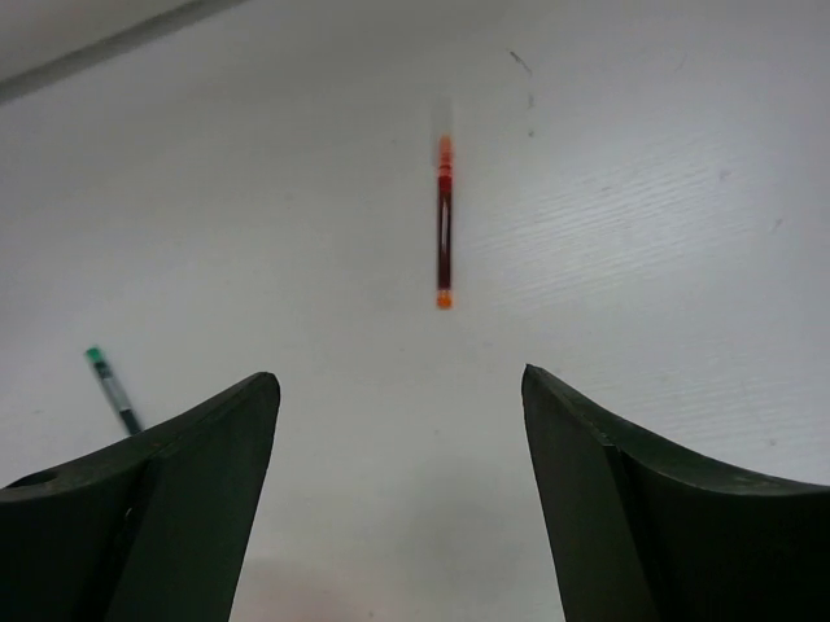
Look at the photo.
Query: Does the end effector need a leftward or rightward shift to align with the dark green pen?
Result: left
